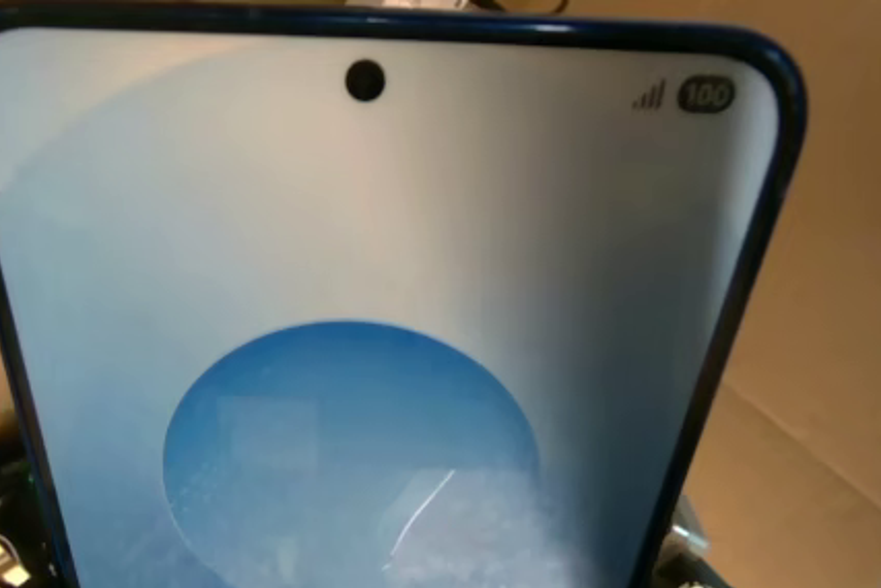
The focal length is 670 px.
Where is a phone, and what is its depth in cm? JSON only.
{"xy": [370, 236], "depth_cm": 6.4}
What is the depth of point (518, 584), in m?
0.081
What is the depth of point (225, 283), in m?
0.066
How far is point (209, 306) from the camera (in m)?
0.067
